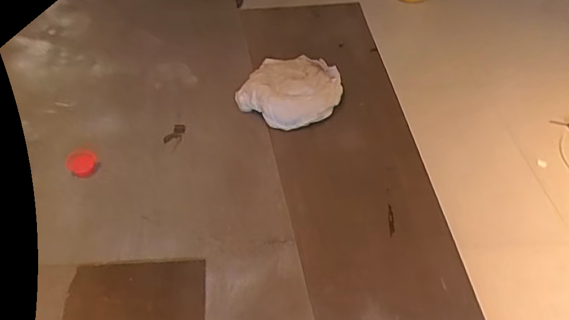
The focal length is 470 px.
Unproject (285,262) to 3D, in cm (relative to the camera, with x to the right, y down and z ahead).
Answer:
(0.1, 13.5, 62.2)

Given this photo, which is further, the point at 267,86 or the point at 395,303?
the point at 267,86

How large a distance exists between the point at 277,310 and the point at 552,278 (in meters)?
0.776

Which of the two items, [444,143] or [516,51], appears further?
[516,51]

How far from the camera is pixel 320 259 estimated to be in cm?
63.1

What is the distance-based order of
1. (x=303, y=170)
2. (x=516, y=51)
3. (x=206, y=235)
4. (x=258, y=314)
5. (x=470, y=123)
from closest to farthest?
(x=258, y=314) < (x=206, y=235) < (x=303, y=170) < (x=470, y=123) < (x=516, y=51)

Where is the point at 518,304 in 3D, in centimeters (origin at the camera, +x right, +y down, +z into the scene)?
(51.8, 31.9, 103.8)

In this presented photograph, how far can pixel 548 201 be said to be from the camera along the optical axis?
118.9 centimetres

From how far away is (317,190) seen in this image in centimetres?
71.1

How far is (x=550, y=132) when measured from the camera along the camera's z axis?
1.348 meters

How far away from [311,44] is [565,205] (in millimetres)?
769

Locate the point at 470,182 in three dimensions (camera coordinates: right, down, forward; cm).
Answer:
(48.2, 5.9, 121.9)

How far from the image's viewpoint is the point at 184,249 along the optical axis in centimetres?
62.8

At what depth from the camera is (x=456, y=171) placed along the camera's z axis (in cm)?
124.8

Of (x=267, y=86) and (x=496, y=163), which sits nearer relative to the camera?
(x=267, y=86)

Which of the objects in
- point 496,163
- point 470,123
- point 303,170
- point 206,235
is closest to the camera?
point 206,235

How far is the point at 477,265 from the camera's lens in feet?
3.520

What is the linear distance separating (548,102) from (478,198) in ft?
2.232

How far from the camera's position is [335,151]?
0.773 m

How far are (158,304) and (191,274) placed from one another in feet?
0.184

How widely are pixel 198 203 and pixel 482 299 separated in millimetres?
722

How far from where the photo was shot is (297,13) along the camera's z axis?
1032mm

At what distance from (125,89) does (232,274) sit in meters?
0.418
